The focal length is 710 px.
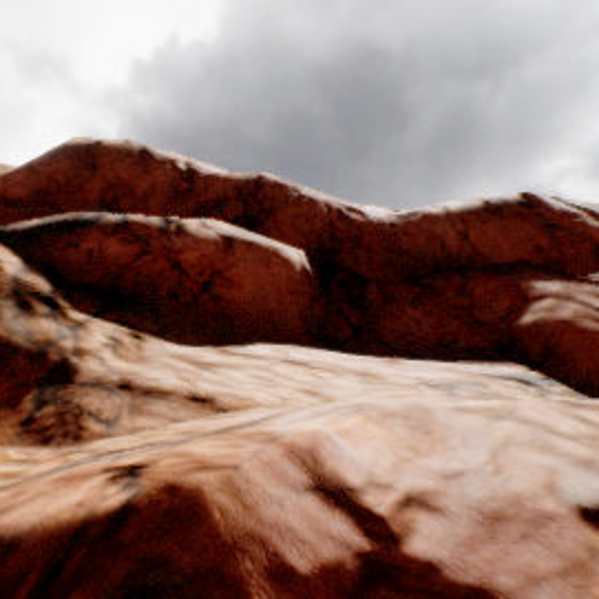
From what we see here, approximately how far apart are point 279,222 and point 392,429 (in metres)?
13.5

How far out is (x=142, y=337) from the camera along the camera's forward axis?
1260 centimetres

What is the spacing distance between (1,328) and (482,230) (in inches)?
520

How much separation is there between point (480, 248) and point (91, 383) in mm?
12449

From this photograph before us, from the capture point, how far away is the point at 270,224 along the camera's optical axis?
19.0 m

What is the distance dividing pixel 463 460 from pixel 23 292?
9.31 meters

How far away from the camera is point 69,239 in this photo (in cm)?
1494

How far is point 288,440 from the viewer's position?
5410 millimetres

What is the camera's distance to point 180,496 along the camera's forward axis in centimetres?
449

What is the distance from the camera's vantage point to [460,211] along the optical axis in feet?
66.4

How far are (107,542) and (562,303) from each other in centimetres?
1404

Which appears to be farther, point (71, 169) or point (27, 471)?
point (71, 169)

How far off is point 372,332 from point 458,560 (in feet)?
40.2

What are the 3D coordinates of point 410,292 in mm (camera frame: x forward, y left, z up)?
(17778, -2606, 151)

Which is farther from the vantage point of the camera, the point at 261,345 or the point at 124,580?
the point at 261,345

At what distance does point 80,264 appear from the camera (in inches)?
579

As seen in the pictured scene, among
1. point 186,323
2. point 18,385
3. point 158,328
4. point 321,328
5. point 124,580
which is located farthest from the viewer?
point 321,328

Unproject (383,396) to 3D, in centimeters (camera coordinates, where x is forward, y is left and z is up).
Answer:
(1037, -115, -141)

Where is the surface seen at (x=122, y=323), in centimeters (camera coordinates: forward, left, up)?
(1283, 332, -46)

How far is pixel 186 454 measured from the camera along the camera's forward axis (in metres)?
5.69

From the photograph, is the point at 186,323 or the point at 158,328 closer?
the point at 158,328

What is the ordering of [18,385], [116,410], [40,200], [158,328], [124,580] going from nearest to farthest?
[124,580]
[116,410]
[18,385]
[158,328]
[40,200]

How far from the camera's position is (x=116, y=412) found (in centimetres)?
941
